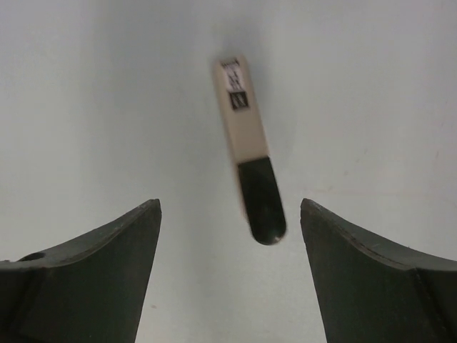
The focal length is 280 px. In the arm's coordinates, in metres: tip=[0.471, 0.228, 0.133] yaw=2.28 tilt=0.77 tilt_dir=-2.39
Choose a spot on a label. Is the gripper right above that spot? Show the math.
Label: at (235, 87)
Going straight down, the gripper lands at: (234, 184)
Gap right in the image ≈ 0.002 m
Gap up in the image ≈ 0.072 m
Image right, in the arm's axes = (cos(yaw), sin(yaw)) = (cos(2.28), sin(2.28)) = (-0.651, 0.759)
Image up, in the arm's axes = (-sin(yaw), cos(yaw)) = (-0.759, -0.651)
Move = gap right × image right + gap up × image up = 0.002 × (-0.651, 0.759) + 0.072 × (-0.759, -0.651) = (-0.056, -0.045) m
Target = tip + move = (0.471, 0.228) + (-0.056, -0.045) = (0.415, 0.183) m
Distance to move = √((-0.056)² + (-0.045)²) = 0.072 m
Lined up (within 0.02 m)? 0.072 ≥ 0.02, so no
